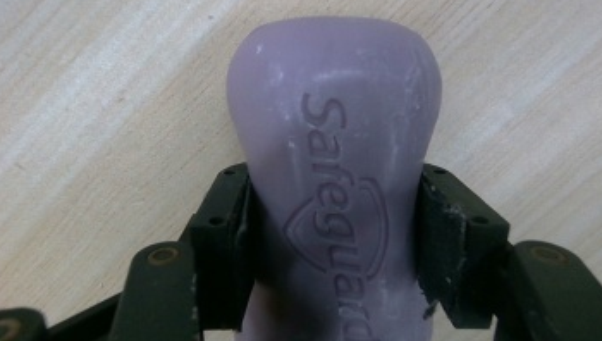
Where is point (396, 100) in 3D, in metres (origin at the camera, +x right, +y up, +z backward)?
(0.018, 0.013, -0.070)

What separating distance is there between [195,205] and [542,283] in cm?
9.2

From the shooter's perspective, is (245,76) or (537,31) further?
(537,31)

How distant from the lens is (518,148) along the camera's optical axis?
0.120m

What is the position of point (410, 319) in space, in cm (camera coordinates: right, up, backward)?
(2.3, -3.2, -8.0)

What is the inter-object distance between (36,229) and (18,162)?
2.2 centimetres

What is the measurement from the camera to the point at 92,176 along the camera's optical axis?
0.112 metres

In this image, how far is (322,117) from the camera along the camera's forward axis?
0.068 meters

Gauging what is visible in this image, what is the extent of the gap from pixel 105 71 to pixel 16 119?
3.0 cm

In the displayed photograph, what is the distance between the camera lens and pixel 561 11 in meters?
0.110

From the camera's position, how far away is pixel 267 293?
8.1 centimetres

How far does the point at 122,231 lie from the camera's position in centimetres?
11.7

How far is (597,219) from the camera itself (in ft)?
0.426

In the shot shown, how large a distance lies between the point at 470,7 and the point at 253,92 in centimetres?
7.6

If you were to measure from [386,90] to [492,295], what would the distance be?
0.143 feet

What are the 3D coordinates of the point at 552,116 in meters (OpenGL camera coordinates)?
(0.081, 0.017, -0.118)

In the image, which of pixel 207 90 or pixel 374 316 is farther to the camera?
pixel 207 90

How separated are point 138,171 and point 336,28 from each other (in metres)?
0.075

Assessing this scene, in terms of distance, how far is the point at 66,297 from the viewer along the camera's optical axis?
0.121 meters

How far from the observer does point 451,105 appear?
11.5 cm

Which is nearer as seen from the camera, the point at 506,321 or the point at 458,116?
the point at 506,321
